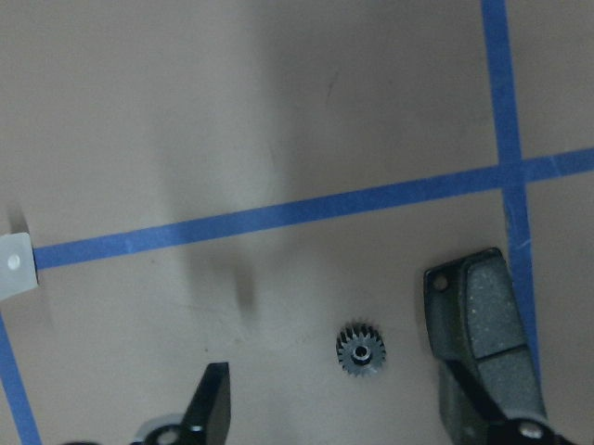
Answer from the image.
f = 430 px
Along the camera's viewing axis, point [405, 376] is 0.21 m out.
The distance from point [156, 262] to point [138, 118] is 0.06 m.
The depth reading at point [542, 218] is 0.19 m.
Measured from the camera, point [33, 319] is 0.20 m away.
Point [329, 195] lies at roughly 0.19 m from the camera.
